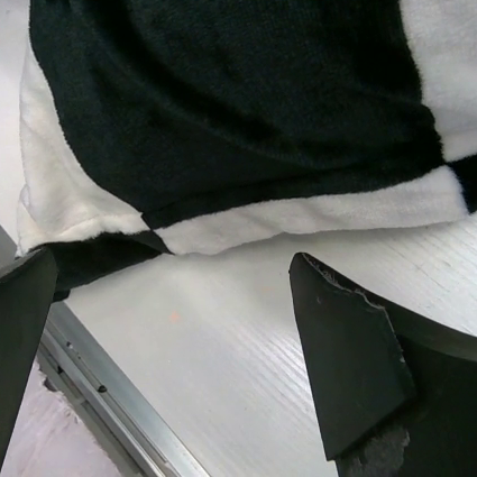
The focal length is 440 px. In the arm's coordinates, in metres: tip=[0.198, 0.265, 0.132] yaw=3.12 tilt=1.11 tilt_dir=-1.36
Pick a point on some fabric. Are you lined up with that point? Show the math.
Fabric: pixel (228, 94)
Spot straight below the gripper: (263, 274)
Offset right in the image ≈ 0.019 m (as if seen from straight overhead; perspective puts the point's pixel left of the landing spot)
Offset up in the image ≈ 0.059 m
Image right, in the arm's axes = (cos(yaw), sin(yaw)) = (cos(3.12), sin(3.12)) = (-1.000, 0.022)
Image up, in the arm's axes = (-sin(yaw), cos(yaw)) = (-0.022, -1.000)
Move = offset right · image right + offset up · image up = 0.019 · (-1.000, 0.022) + 0.059 · (-0.022, -1.000) = (-0.020, -0.059) m
Goal = tip + move = (0.198, 0.265) + (-0.020, -0.059) = (0.178, 0.206) m
Distance to move = √((-0.020)² + (-0.059)²) = 0.062 m
Lined up (within 0.02 m)? 0.062 ≥ 0.02, so no
